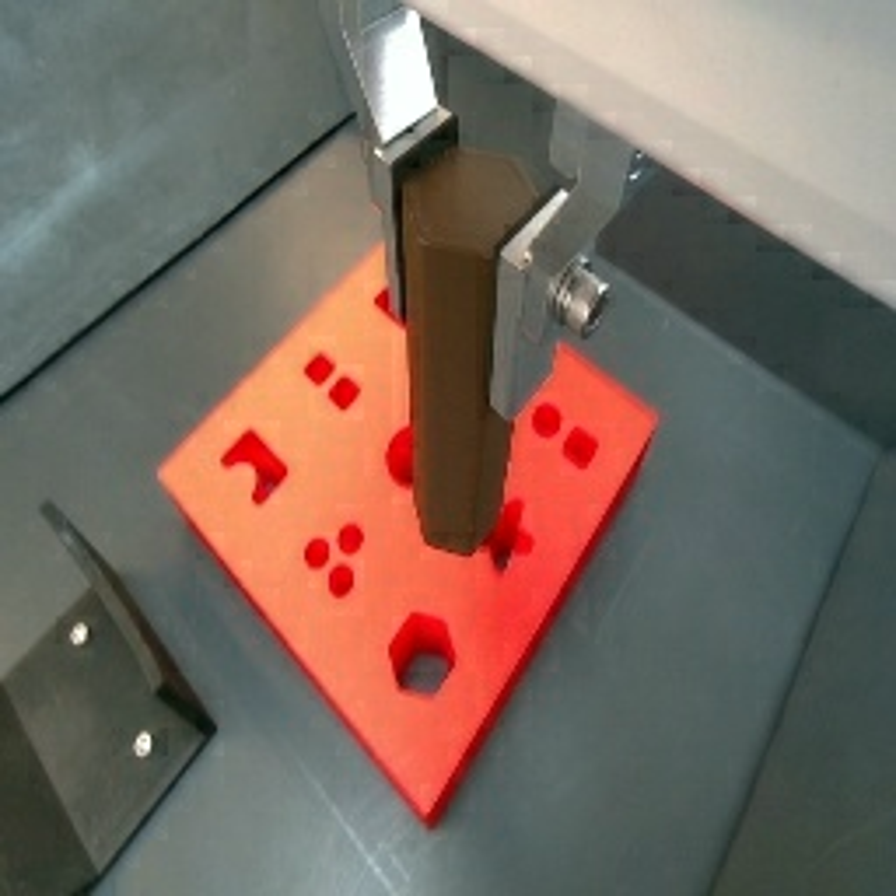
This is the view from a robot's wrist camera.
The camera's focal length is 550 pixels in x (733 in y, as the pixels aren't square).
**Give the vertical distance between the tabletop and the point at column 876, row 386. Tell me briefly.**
It's 35 mm up.

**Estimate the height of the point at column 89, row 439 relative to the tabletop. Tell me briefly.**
It's 0 mm up.

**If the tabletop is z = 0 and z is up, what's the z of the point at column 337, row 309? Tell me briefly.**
Its height is 49 mm.

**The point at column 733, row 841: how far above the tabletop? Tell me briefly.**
Its height is 0 mm.

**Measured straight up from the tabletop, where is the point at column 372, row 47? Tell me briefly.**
It's 274 mm up.

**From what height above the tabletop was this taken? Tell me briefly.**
The camera is at 336 mm.

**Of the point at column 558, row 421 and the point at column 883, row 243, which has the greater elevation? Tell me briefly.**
It's the point at column 883, row 243.

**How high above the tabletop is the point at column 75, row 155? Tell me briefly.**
Its height is 67 mm.

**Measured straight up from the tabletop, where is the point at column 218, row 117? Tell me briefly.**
It's 46 mm up.

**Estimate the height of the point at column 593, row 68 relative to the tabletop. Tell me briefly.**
Its height is 296 mm.

